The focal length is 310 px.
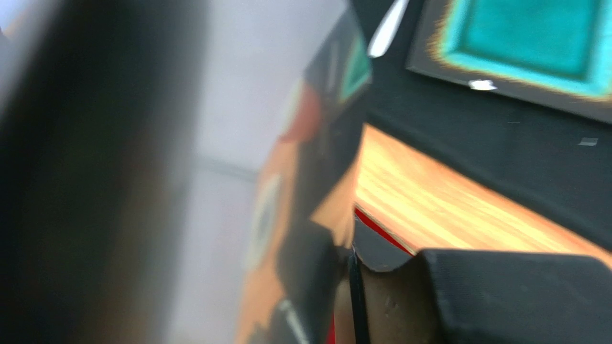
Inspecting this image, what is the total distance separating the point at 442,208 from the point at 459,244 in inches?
1.34

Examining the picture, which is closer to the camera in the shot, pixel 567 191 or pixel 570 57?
pixel 567 191

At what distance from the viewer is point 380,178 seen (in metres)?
0.294

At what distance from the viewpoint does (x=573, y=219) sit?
0.262 m

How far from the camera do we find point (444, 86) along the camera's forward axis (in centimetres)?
29.9

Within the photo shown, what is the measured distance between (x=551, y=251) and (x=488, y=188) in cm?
7.4

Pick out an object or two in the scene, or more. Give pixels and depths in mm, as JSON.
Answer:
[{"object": "dark brown chocolate", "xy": [391, 305], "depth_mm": 38}]

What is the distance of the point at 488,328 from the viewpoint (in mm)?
29

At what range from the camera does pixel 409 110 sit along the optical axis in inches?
11.59

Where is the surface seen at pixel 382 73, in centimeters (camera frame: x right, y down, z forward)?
(8.1, -9.7, 30.8)

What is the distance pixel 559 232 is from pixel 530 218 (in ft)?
0.083

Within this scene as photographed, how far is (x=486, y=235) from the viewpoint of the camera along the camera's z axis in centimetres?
27.4

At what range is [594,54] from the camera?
0.946 feet

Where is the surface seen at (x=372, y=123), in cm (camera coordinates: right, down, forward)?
(6.8, -4.6, 29.9)

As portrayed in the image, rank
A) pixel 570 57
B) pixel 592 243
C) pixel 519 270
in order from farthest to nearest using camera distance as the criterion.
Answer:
pixel 570 57, pixel 592 243, pixel 519 270

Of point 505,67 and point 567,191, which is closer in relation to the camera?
point 567,191

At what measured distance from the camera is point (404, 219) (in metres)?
0.283
